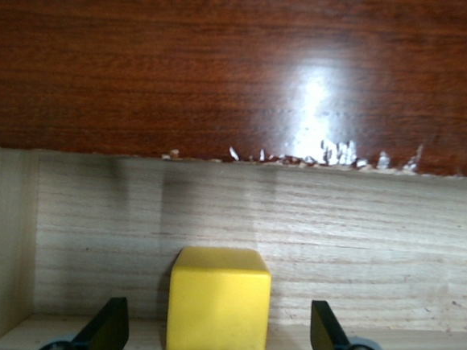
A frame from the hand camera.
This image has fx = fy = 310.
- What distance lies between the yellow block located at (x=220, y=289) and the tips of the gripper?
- 0.017 meters
